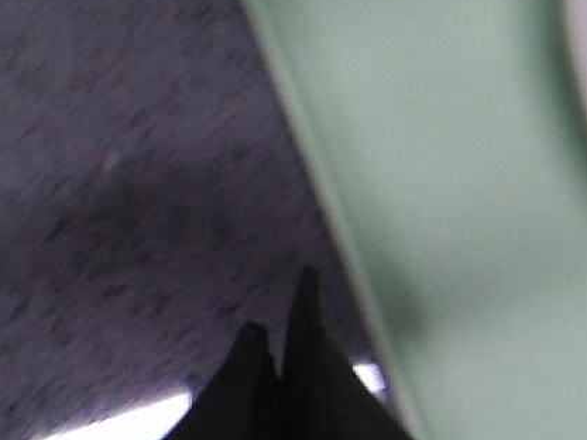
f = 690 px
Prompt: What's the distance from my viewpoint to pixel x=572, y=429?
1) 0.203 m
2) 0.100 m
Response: 1

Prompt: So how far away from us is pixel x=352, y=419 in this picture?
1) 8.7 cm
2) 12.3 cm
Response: 1

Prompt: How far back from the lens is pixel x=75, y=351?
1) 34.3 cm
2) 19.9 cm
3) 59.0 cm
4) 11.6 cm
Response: 2

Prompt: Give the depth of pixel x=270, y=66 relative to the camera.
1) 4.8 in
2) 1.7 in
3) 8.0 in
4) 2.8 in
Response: 3

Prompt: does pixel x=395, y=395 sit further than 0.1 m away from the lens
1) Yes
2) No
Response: 1

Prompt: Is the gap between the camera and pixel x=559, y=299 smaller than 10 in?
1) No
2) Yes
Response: 2

